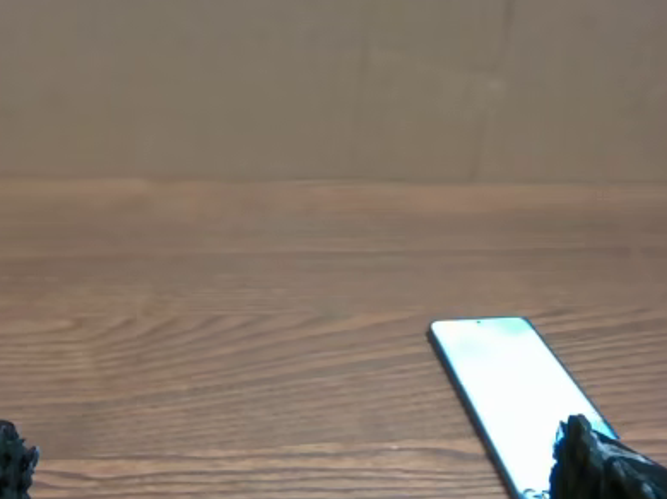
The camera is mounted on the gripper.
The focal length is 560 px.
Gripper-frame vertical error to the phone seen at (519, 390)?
down 15.1 cm
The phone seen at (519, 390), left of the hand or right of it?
right
